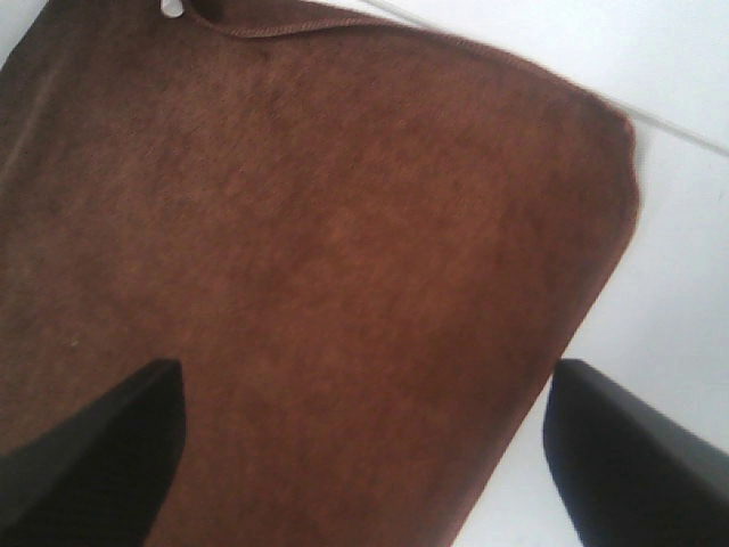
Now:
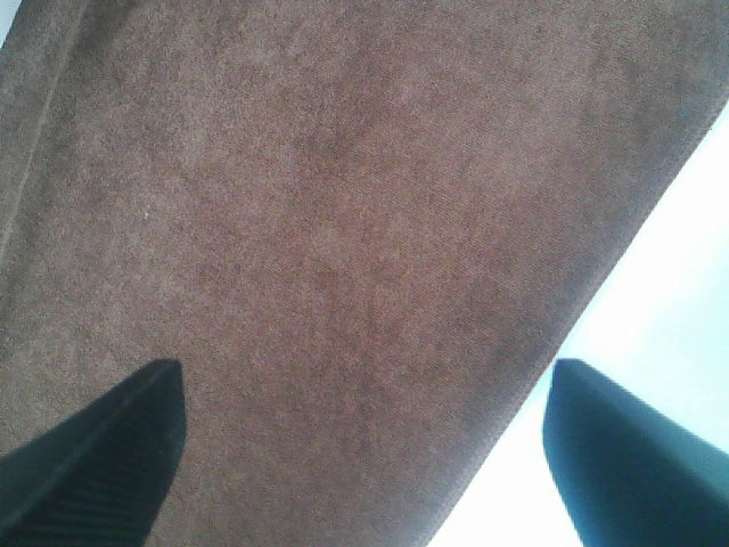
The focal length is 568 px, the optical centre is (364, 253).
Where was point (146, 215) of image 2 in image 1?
[74, 343]
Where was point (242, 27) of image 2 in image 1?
[181, 168]
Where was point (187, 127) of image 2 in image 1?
[122, 256]
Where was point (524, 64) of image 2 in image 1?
[443, 213]
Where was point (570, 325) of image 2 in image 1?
[493, 459]
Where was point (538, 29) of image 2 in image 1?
[454, 183]
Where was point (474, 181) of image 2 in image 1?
[401, 317]
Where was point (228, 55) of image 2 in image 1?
[167, 192]
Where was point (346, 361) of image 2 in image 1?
[276, 499]
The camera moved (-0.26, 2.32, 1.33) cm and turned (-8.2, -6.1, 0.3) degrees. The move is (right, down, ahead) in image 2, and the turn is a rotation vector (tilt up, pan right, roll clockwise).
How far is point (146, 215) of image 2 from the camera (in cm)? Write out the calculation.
In image 1: (74, 343)
Lens distortion: small
Without the rotation = (74, 343) rotated by (8.2, 6.1, -0.3) degrees = (150, 260)
Parallax in y = 260 − 215 = 45 px
Pixels from centre = 260 − 253 = 7 px
Depth = (focal length × move down − pixels from centre × move ahead) / parallax = (568 × 2.32 − 7 × 1.33) / 45 = (1317.76 − 9.31) / 45 = 1308.45 / 45 = 29.1 cm
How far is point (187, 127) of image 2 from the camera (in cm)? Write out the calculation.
In image 1: (122, 256)
Lens distortion: small
Without the rotation = (122, 256) rotated by (8.2, 6.1, -0.3) degrees = (189, 177)
Parallax in y = 177 − 127 = 50 px
Pixels from centre = 177 − 253 = -76 px
Depth = (focal length × move down − pixels from centre × move ahead) / parallax = (568 × 2.32 − (-76) × 1.33) / 50 = (1317.76 − (-101.08)) / 50 = 1418.84 / 50 = 28.4 cm
